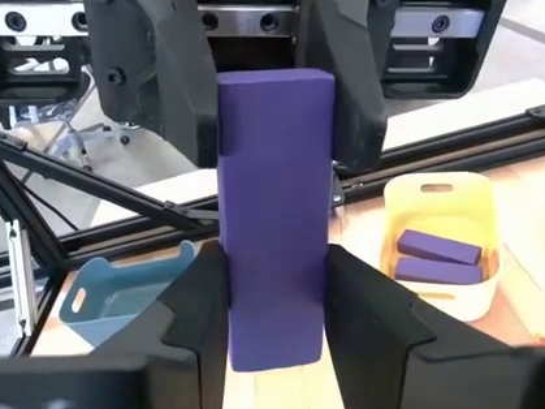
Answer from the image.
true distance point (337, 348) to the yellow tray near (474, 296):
30.7 centimeters
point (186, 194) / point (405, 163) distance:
32.3 centimeters
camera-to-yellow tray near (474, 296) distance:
35.5 centimeters
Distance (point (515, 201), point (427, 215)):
10.0 centimeters
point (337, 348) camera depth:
9.0 centimeters
